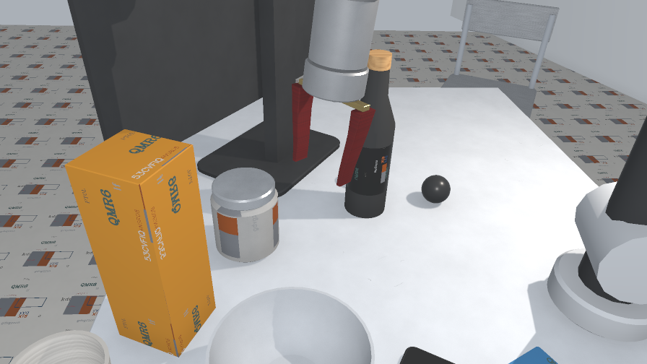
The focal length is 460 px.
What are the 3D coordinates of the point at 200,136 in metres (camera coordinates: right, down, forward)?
(-0.229, -0.085, 0.853)

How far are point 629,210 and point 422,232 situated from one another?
0.253 meters

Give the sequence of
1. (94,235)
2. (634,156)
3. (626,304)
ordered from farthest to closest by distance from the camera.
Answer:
(626,304) > (634,156) > (94,235)

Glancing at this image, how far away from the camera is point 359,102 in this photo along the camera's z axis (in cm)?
46.0

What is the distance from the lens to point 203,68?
583 millimetres

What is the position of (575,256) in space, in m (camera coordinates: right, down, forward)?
(0.305, 0.090, 0.556)

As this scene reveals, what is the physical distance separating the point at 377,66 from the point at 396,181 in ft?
0.795

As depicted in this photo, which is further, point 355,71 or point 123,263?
point 355,71

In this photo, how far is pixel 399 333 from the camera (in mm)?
494

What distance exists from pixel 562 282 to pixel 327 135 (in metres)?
0.468

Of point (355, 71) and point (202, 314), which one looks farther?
point (202, 314)

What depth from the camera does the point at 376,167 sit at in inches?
24.23

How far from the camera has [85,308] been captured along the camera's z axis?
5.391 ft

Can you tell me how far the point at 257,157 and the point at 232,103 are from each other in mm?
141

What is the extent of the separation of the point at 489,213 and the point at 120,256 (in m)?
0.508

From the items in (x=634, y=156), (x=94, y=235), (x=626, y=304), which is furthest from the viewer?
(x=626, y=304)

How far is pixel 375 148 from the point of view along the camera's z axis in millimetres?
598

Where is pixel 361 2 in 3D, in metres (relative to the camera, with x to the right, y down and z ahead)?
(0.034, -0.160, 0.408)

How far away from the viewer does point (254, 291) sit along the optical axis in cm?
53.8

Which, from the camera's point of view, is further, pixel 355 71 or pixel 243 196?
pixel 243 196

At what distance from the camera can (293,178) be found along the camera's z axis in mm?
724

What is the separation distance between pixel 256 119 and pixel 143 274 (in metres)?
0.555

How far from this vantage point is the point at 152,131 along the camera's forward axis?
0.541 m
